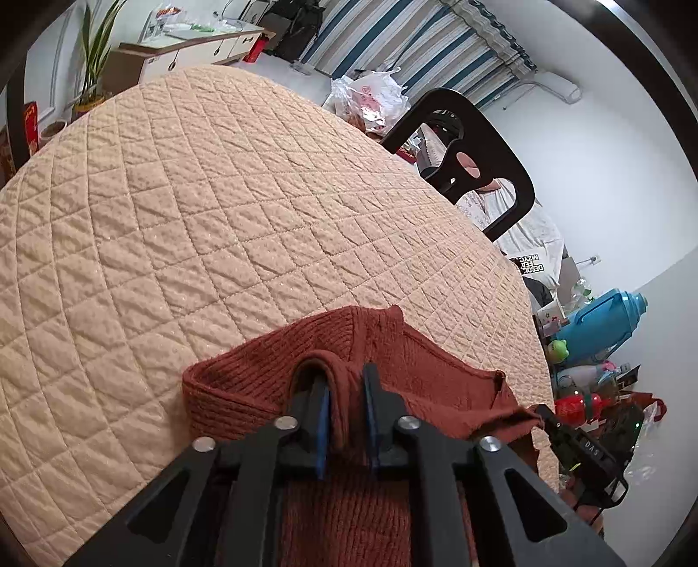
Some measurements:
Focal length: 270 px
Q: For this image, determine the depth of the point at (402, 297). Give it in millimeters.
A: About 233 mm
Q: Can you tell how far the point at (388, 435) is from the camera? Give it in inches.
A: About 3 in
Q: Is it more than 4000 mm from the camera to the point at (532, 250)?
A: No
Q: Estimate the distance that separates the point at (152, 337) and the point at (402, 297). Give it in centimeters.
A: About 19 cm
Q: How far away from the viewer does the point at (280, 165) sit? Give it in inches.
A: About 8 in
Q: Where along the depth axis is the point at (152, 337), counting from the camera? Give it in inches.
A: About 4 in
